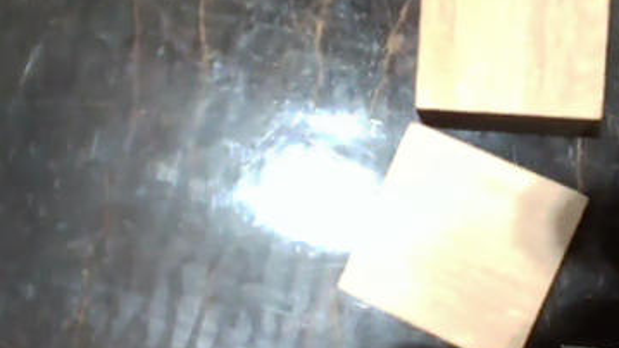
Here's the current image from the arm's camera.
The camera depth at the surface at 247,174 is 26 cm.
The surface at 571,331 lies at a distance from the surface at 123,88 of about 16 cm.
The camera sees the surface at 81,124 at a depth of 27 cm.
The surface at 235,119 sits 26 cm from the camera.
As far as I can tell, the surface at 562,271 is 24 cm from the camera.
The camera's distance to the surface at 464,135 comes out to 25 cm.
